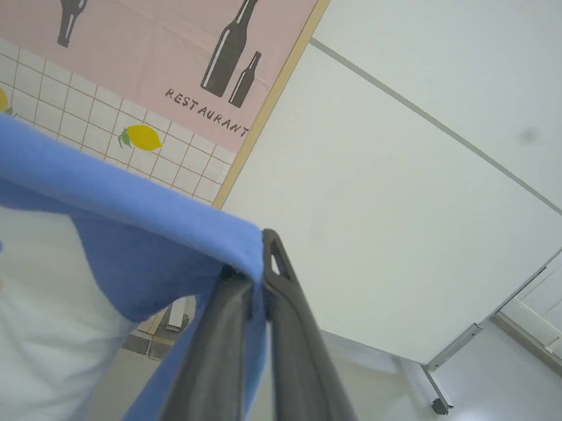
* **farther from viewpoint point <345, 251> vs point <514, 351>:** point <514, 351>
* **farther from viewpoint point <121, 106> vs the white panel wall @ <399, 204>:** white panel wall @ <399, 204>
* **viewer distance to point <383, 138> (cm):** 80.3
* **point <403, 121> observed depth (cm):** 78.8
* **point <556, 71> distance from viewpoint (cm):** 76.6
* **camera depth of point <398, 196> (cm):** 89.9
